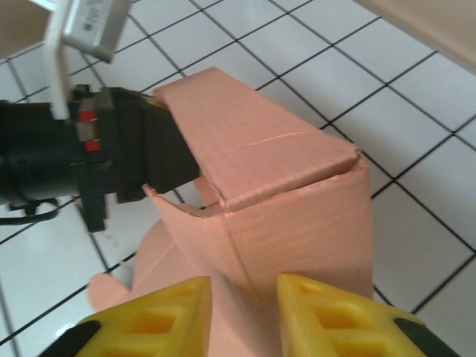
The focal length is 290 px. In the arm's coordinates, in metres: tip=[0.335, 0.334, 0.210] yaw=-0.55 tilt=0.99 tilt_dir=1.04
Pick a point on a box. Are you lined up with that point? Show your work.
Box: at (290, 224)
Spot straight below the gripper: (244, 290)
Error right in the image ≈ 0.014 m
Error up in the image ≈ 0.013 m
Image right, in the arm's axes = (cos(yaw), sin(yaw)) = (cos(-0.55), sin(-0.55)) = (0.853, -0.523)
Image up, in the arm's axes = (-sin(yaw), cos(yaw)) = (0.523, 0.853)
Move = error right × image right + error up × image up = 0.014 × (0.853, -0.523) + 0.013 × (0.523, 0.853) = (0.019, 0.004) m
Target = tip + move = (0.335, 0.334) + (0.019, 0.004) = (0.354, 0.338) m
Length of the move = √(0.019² + 0.004²) = 0.019 m
Lined up (within 0.02 m)? 0.019 < 0.02, so yes
